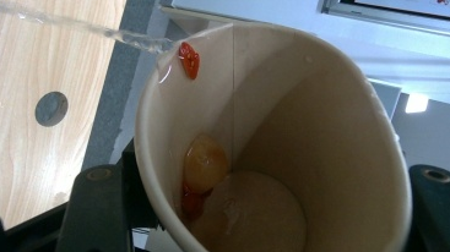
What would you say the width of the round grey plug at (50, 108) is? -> 4.6 cm.
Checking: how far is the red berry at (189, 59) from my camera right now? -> 9.4 cm.
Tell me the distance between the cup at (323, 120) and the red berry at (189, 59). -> 5.5 cm.
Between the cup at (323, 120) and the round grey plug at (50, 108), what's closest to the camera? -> The cup.
